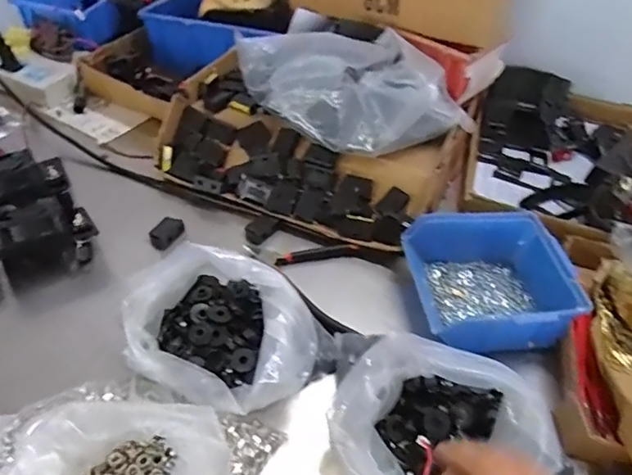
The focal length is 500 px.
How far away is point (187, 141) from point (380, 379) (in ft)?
1.224

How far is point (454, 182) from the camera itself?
0.616 m

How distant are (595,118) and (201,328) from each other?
0.655 m

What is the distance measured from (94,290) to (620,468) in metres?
0.490

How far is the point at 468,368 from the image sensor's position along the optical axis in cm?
35.9

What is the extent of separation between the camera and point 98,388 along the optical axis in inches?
15.09

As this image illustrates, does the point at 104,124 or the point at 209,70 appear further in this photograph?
the point at 104,124

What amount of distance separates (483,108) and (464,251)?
10.98 inches

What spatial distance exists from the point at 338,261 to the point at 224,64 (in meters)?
0.301

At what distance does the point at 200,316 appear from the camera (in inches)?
16.57

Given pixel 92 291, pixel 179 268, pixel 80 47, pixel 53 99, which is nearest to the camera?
pixel 179 268

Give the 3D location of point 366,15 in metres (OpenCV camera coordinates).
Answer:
(0.068, -0.299, 0.673)

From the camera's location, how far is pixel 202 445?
0.320 meters

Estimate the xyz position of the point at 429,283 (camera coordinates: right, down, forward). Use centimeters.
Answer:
(11.2, 4.6, 49.4)

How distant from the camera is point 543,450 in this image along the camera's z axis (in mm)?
328

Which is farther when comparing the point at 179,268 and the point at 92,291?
the point at 92,291

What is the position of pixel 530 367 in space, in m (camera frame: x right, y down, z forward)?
(0.192, 0.117, 0.450)

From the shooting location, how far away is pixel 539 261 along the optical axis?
497 millimetres

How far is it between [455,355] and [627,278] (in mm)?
223

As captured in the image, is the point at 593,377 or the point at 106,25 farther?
the point at 106,25

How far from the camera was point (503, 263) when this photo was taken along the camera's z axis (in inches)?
20.52

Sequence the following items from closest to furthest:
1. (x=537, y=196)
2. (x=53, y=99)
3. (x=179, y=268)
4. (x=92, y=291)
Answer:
(x=179, y=268), (x=92, y=291), (x=537, y=196), (x=53, y=99)

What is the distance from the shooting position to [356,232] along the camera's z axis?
1.787 feet
